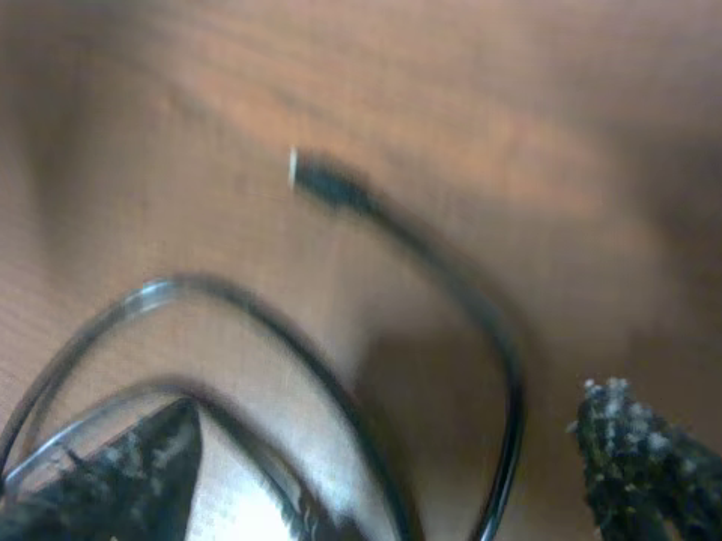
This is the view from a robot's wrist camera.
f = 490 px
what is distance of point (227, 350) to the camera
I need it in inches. 6.4 in
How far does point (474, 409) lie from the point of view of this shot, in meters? 0.139 m
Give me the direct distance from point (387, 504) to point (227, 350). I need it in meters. 0.069 m
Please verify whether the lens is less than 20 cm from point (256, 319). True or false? true
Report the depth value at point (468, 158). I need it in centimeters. 16.3 cm
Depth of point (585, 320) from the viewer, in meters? 0.139 m
